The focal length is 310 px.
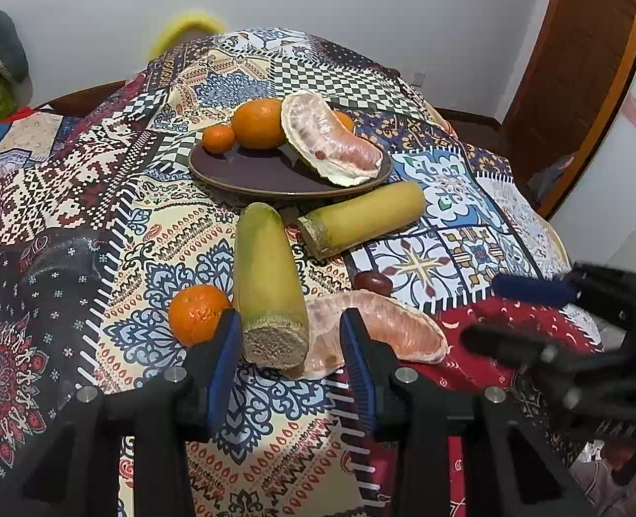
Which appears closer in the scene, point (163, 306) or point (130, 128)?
point (163, 306)

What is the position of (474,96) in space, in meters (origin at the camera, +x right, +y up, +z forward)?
(1.131, 1.105, 1.713)

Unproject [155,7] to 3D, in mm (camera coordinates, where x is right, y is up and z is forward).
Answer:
(-673, 1067, 824)

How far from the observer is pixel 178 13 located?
2.920 ft

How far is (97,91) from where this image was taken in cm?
58.6

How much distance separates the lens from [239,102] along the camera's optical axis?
1.241 feet

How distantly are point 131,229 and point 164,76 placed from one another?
0.41 m

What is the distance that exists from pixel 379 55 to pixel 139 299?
1694mm

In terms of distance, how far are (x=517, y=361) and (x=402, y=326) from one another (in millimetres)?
76

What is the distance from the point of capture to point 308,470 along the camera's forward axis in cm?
11.9

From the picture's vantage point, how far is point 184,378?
74 millimetres

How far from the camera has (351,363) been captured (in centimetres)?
9.5

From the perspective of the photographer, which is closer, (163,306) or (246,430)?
(246,430)

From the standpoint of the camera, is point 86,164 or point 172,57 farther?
point 172,57

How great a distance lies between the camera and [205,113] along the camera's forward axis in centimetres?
35.9

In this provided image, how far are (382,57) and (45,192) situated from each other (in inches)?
66.11

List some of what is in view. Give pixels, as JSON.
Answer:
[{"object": "plate", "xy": [213, 170]}]

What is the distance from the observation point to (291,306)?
0.448 feet
